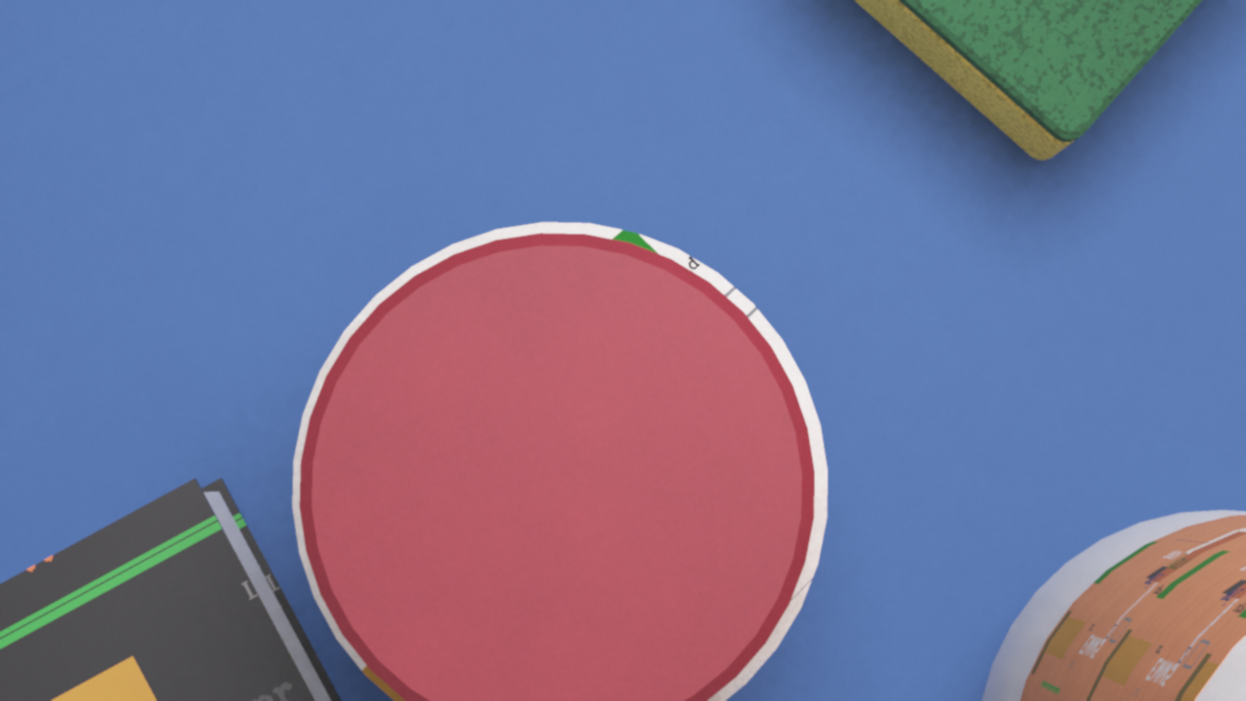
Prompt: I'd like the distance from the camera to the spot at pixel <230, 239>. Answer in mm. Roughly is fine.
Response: 484 mm

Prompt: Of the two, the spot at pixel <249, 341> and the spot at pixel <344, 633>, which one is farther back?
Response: the spot at pixel <249, 341>

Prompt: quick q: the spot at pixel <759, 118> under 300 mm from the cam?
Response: no

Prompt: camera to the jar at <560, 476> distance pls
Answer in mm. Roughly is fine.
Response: 380 mm

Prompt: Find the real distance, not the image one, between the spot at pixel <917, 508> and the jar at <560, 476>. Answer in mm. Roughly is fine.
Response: 120 mm

